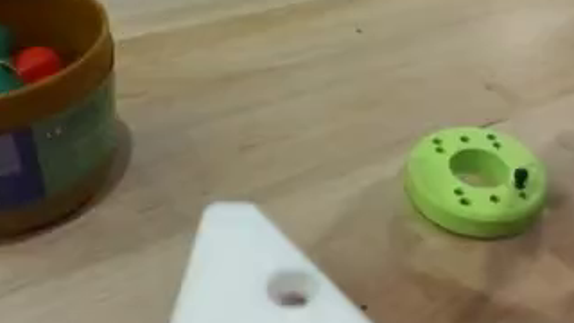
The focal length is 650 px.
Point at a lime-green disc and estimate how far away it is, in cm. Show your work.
Location: (476, 173)
Edge pixels: (406, 172), (543, 192)
Span in the image = √((543 − 406)² + (192 − 172)²) = 138 px
Actual span ≈ 8.5 cm
Distance from the camera = focal length × actual span ÷ span in the image = 650 × 8.5 ÷ 138 = 40.0 cm
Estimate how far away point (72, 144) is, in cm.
35.0
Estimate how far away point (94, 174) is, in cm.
38.0
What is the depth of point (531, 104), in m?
0.512
